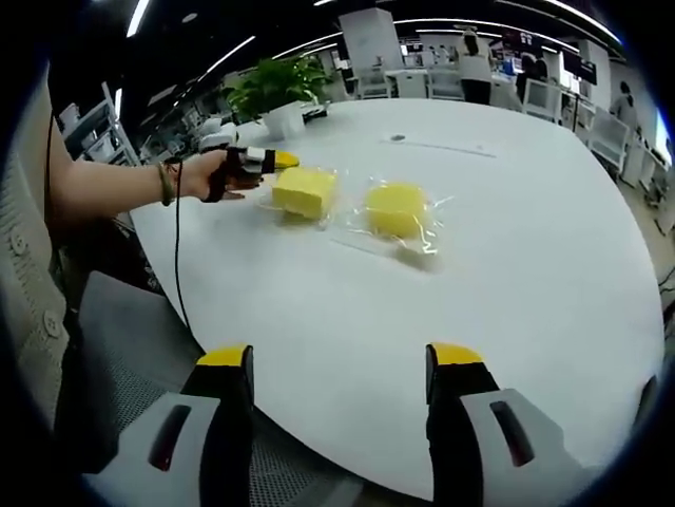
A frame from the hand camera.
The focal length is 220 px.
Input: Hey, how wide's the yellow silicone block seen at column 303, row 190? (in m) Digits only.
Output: 0.095
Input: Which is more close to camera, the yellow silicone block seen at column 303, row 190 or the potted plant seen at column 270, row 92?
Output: yellow silicone block
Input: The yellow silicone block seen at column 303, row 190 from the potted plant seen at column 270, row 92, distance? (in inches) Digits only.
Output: 20.3
